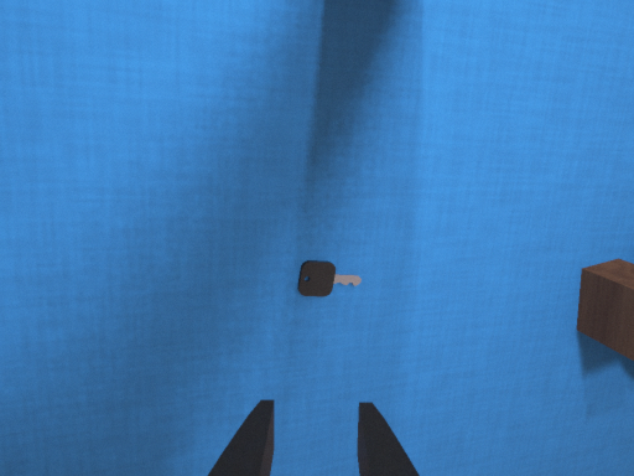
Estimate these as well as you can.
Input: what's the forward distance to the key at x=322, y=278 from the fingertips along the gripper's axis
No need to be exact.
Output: It's 20 centimeters.
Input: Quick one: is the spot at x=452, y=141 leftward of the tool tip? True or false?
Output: false
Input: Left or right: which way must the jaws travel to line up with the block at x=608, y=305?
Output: Easy: right.
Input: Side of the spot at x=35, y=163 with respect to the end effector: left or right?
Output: Looks like left.
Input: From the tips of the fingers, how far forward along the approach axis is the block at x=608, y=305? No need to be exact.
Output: About 27 centimeters along the axis.
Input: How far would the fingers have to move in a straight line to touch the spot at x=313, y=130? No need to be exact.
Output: roughly 21 centimeters
